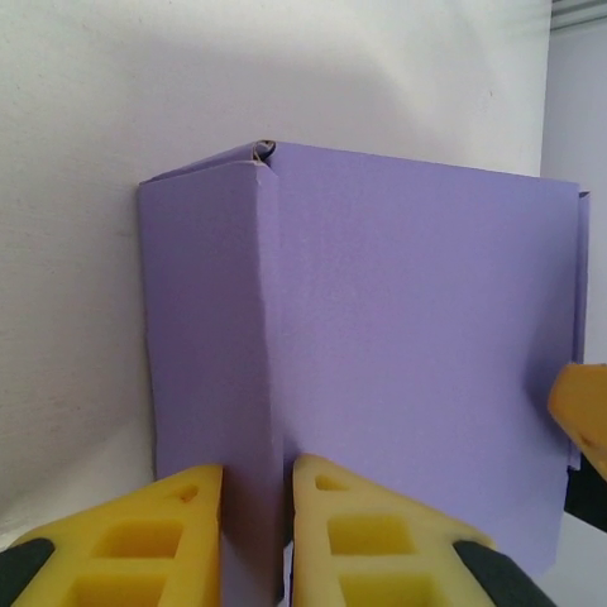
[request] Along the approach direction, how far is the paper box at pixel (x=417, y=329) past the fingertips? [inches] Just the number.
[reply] 1.3
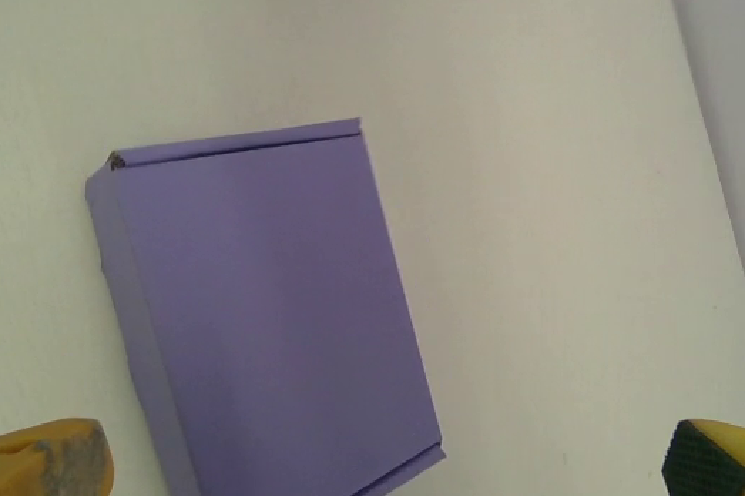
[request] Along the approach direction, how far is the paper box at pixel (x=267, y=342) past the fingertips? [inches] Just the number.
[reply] 3.8
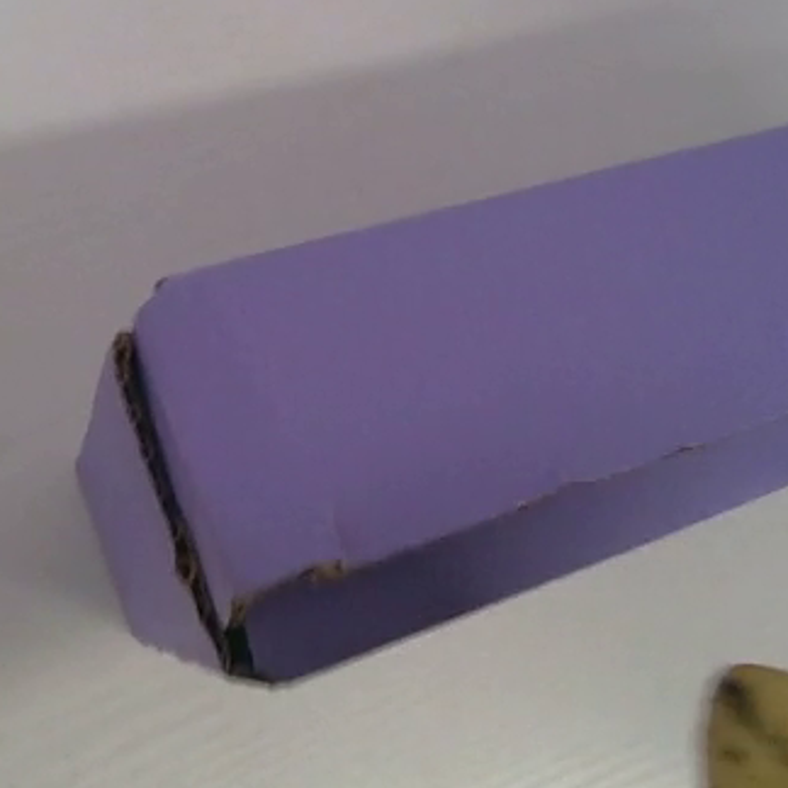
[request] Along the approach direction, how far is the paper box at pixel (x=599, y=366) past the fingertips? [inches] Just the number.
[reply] 1.6
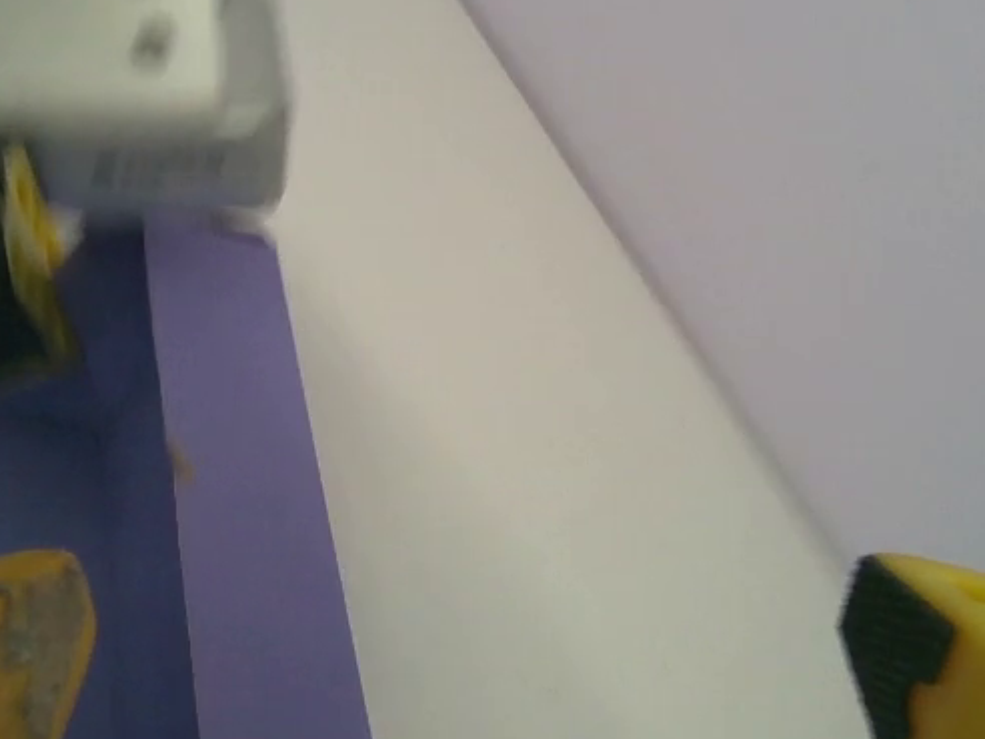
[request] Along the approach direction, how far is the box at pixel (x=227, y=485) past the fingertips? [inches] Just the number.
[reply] 2.2
